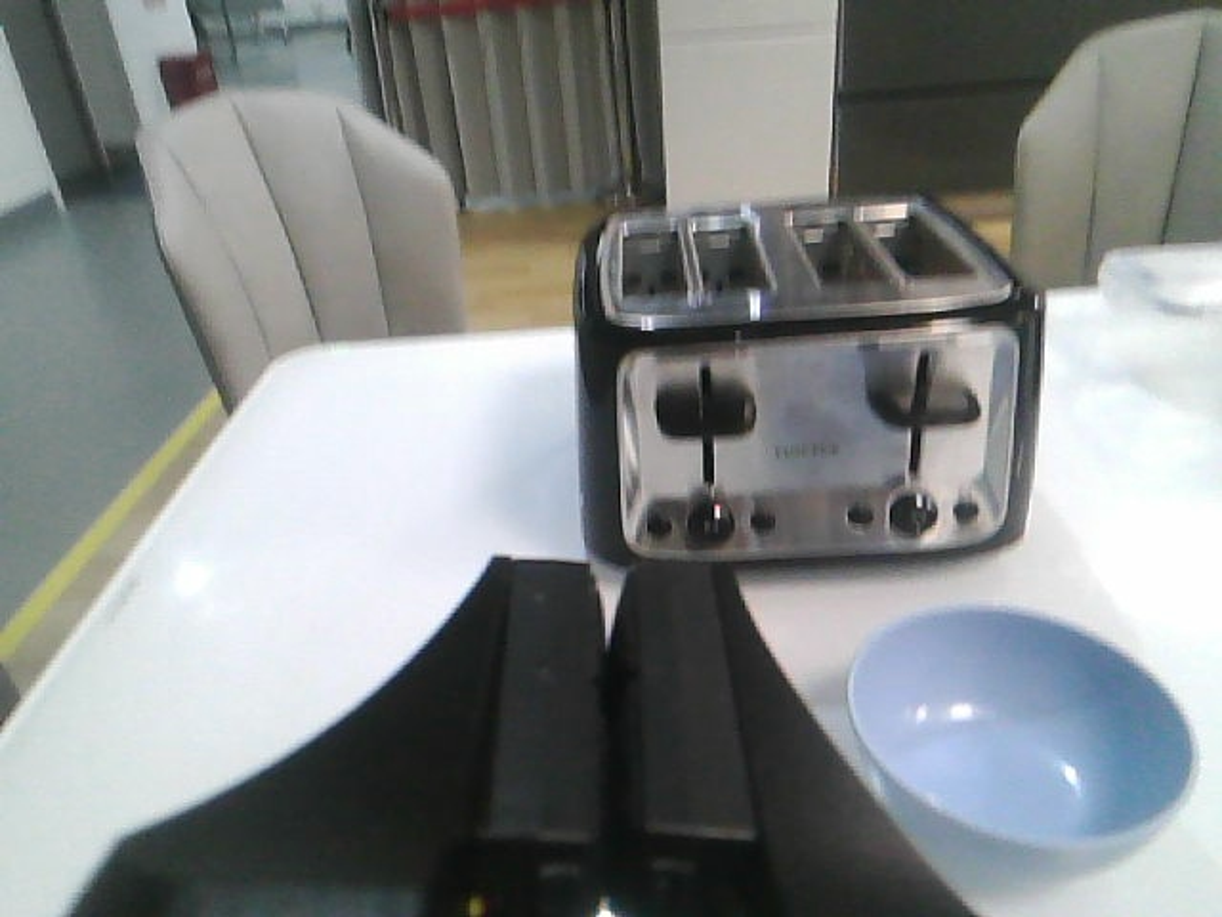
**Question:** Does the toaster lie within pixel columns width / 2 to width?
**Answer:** Yes.

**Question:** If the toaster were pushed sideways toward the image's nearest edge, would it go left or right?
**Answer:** Right.

